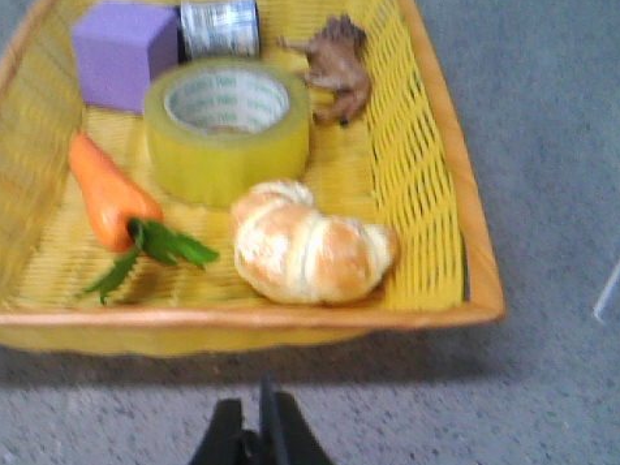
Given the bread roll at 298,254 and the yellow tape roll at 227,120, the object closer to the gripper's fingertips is the bread roll.
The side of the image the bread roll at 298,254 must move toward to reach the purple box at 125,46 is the left.
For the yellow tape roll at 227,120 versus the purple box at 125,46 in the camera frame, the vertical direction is down.
